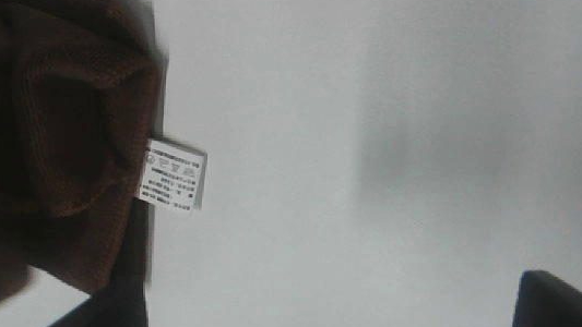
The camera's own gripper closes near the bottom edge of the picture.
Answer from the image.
Prompt: What lateral offset separates the tag at pixel 171,177 from the gripper's fingertips?
Response: 61 mm left

Prompt: Find the depth of the tag at pixel 171,177.
Response: 223 mm

